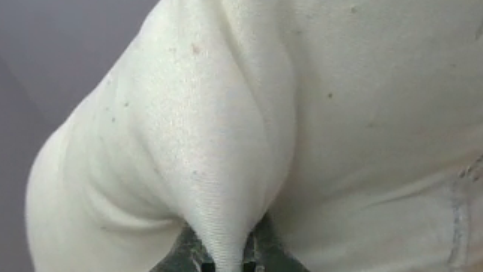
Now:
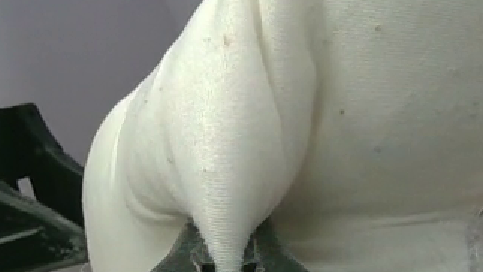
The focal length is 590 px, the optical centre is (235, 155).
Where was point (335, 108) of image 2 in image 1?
moved
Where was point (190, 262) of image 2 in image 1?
on the gripper
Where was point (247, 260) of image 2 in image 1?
on the gripper
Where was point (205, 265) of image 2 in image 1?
on the gripper
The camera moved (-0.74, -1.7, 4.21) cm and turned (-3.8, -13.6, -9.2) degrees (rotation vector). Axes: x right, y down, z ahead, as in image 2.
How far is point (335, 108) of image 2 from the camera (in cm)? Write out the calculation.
Match in image 1: it moved, so can't triangulate
Estimated depth ≈ 13.6 cm
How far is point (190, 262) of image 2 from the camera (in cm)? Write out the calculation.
Match in image 1: it moves with the camera, so can't triangulate
Estimated depth ≈ 10.4 cm
